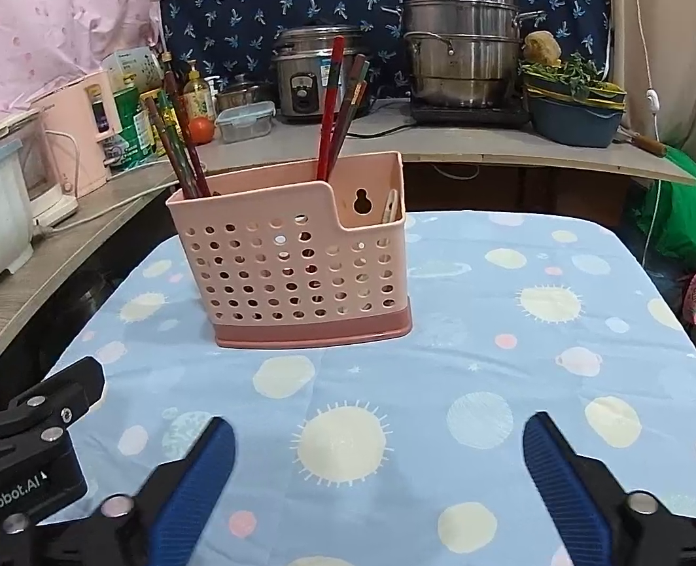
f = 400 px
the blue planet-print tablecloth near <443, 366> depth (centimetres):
31.1
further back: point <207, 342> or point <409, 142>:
point <409, 142>
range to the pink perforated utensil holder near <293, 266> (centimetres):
31.5
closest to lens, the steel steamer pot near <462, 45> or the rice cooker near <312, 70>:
steel steamer pot
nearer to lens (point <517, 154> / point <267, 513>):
point <267, 513>
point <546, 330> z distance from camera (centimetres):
32.7
